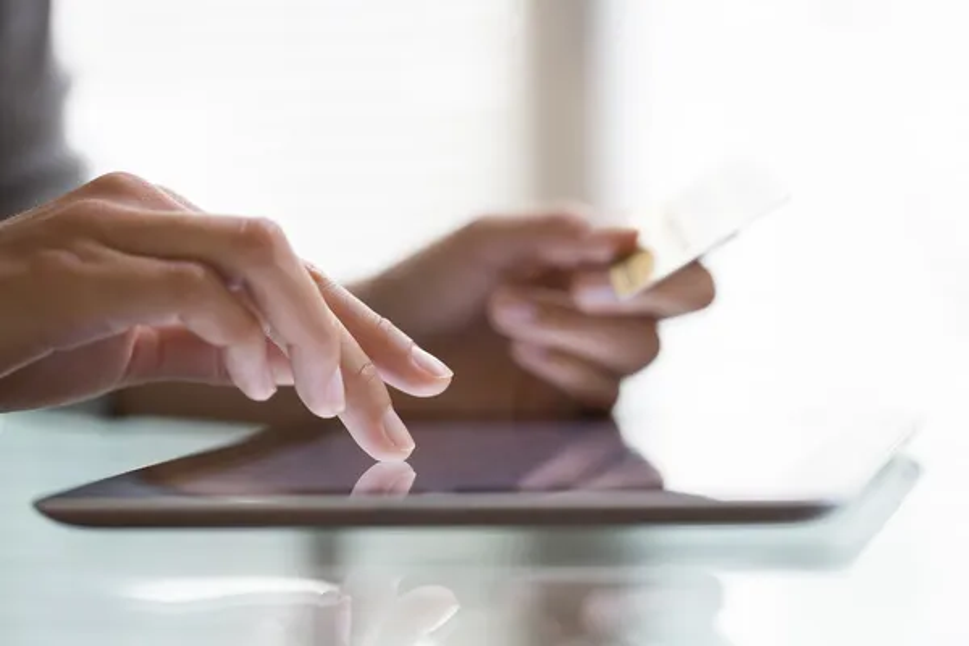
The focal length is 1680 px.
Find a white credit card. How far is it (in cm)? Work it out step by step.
Position in the image: (696, 223)
Endpoints: (612, 281), (769, 175)
Span in the image = √((769 - 612)² + (281 - 175)²) = 189 px
Actual span ≈ 7.1 cm
Distance from the camera = focal length × actual span / span in the image = 1680 × 7.1 / 189 = 63.1 cm
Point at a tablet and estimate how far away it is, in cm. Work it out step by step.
Position in the image: (509, 475)
Endpoints: (37, 507), (910, 436)
Span in the image = √((910 - 37)² + (507 - 436)²) = 876 px
Actual span ≈ 25.9 cm
Distance from the camera = focal length × actual span / span in the image = 1680 × 25.9 / 876 = 49.7 cm
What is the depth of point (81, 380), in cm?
58.2
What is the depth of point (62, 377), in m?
0.574
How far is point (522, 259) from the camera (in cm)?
76.5
